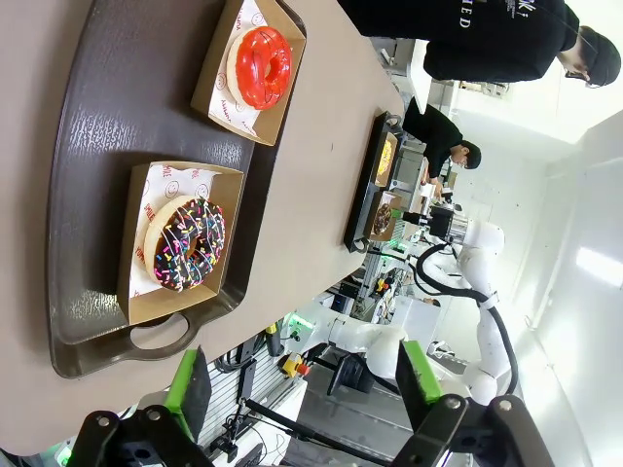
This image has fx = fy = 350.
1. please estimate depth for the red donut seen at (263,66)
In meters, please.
0.327 meters.
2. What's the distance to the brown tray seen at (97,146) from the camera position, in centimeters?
23.1 centimeters.
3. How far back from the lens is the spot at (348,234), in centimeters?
91.1 centimeters.
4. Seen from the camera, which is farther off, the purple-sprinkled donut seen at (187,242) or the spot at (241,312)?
The spot at (241,312).
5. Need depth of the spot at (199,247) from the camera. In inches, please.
12.7 inches.
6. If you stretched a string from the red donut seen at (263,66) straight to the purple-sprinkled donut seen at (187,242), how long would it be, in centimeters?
19.1 centimeters.
